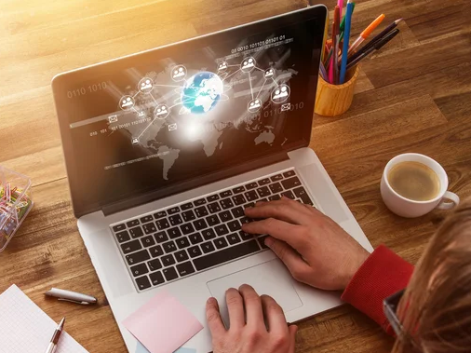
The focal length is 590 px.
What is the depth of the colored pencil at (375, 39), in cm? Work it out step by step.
Edges: (347, 57), (402, 20)
Real span across the line of sight ~ 12.7 cm
Span in the image = sqrt((402 - 347)**2 + (57 - 20)**2) = 66 px
Distance from the camera = focal length * real span / span in the image = 590 * 12.7 / 66 = 113.5 cm
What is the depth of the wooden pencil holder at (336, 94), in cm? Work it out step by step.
Edges: (358, 66), (314, 113)
Real span across the line of sight ~ 13.0 cm
Span in the image = sqrt((358 - 314)**2 + (113 - 66)**2) = 64 px
Distance from the camera = focal length * real span / span in the image = 590 * 13.0 / 64 = 119.8 cm
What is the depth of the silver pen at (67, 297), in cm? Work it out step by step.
Edges: (45, 291), (97, 301)
Real span across the line of sight ~ 9.1 cm
Span in the image = sqrt((97 - 45)**2 + (301 - 291)**2) = 53 px
Distance from the camera = focal length * real span / span in the image = 590 * 9.1 / 53 = 101.3 cm
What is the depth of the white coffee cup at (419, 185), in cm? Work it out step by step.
Edges: (381, 196), (458, 196)
Real span across the line of sight ~ 14.5 cm
Span in the image = 458 - 381 = 77 px
Distance from the camera = focal length * real span / span in the image = 590 * 14.5 / 77 = 111.1 cm
